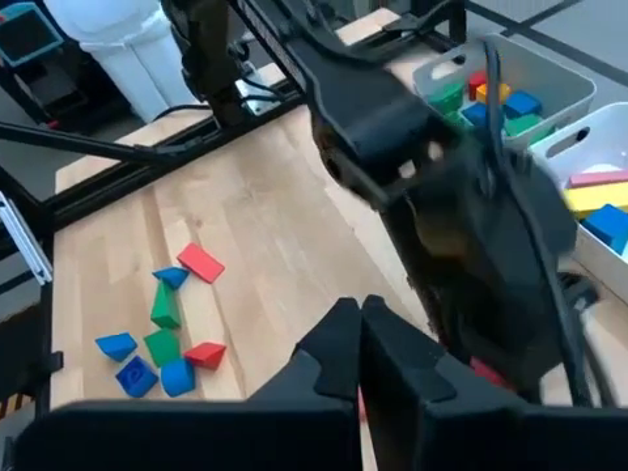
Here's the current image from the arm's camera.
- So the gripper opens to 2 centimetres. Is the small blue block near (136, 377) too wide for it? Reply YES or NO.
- YES.
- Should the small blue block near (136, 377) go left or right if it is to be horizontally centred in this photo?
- Right.
